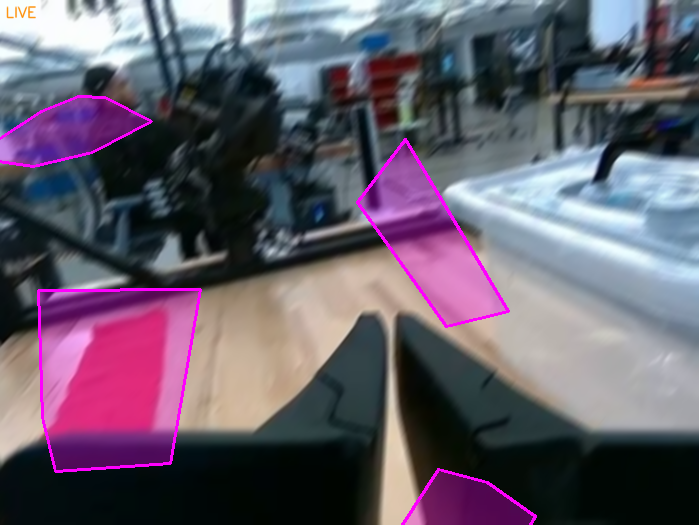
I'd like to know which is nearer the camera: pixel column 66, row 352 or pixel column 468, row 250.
Pixel column 66, row 352
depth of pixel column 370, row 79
Roughly 4739 millimeters
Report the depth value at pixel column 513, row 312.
Roughly 381 millimeters
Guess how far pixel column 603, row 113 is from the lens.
Roughly 3365 millimeters
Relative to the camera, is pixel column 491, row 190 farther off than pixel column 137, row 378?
Nope
